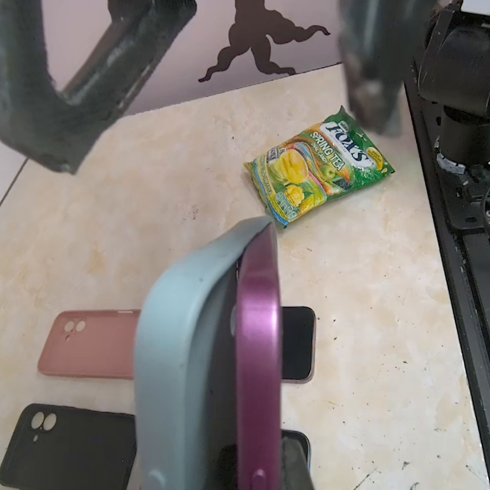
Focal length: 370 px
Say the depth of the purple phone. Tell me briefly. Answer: It's 6.1 cm away.
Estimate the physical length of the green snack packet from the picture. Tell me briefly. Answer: Probably 14.8 cm.
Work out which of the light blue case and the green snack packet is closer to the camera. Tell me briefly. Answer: Looks like the light blue case.
